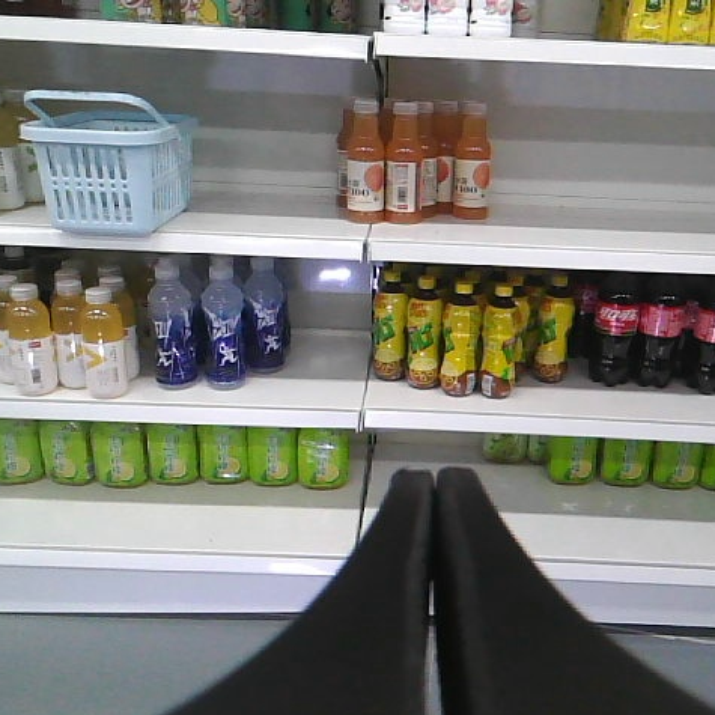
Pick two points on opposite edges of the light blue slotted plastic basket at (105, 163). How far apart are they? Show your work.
Real size: about 24.3 cm
Edges: (36, 160), (190, 168)
Size in pixels = sqrt((190 - 36)^2 + (168 - 160)^2) = 154 px
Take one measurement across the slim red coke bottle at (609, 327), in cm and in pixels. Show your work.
Real size: about 7.6 cm
Edges: (594, 326), (636, 331)
Size in pixels = sqrt((636 - 594)^2 + (331 - 326)^2) = 42 px
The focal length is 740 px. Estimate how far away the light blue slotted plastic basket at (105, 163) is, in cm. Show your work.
Depth = focal length * real size / size in pixels = 740 * 24.3 / 154 = 116.8 cm
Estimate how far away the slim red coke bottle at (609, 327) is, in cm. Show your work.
Depth = focal length * real size / size in pixels = 740 * 7.6 / 42 = 133.9 cm
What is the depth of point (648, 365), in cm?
138.5
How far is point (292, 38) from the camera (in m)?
1.046
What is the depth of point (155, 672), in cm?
124.9
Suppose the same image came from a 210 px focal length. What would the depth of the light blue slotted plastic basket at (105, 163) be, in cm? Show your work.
Depth = focal length * real size / size in pixels = 210 * 24.3 / 154 = 33.1 cm
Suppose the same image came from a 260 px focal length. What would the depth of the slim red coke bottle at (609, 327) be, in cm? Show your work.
Depth = focal length * real size / size in pixels = 260 * 7.6 / 42 = 47.0 cm
